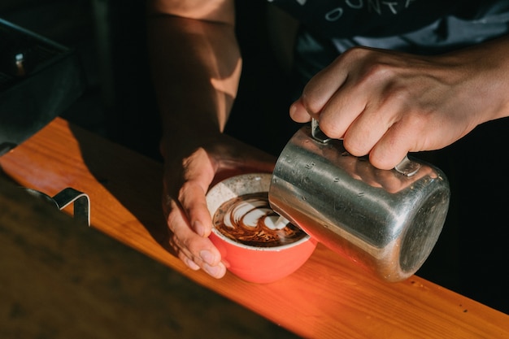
Question: length the pitcher handle please
Reply in plain English.
Answer: 0.070 m or so.

Question: Depth of the stainless steel milk pitcher from the viewer? Reply in plain English.
Answer: The depth is 0.488 m.

Question: Please compute the straight-line distance between the pink coffee cup near (252, 217) and the stainless steel milk pitcher near (361, 204). Reply in plain English.
Answer: Around 0.121 m, point to point.

